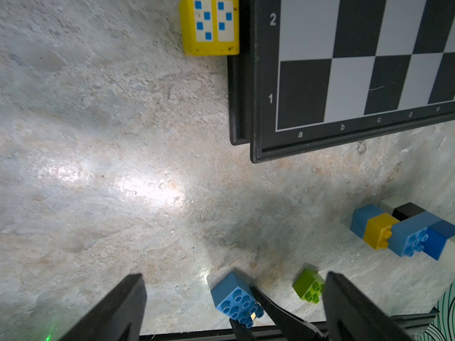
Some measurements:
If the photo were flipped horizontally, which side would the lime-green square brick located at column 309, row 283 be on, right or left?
left
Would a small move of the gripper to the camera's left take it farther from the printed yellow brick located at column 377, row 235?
yes
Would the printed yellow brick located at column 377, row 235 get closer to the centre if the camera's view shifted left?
no
